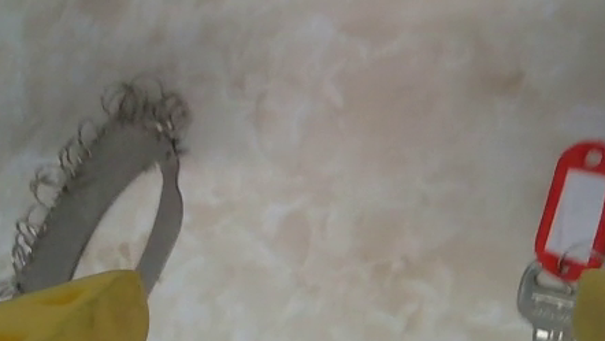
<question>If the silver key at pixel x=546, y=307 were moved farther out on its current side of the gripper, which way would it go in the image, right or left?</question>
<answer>right</answer>
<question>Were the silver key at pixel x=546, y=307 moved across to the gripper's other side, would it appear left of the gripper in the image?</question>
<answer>yes</answer>
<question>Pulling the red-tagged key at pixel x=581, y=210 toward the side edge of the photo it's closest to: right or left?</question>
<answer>right</answer>
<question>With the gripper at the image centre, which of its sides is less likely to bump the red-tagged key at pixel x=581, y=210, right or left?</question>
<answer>left</answer>
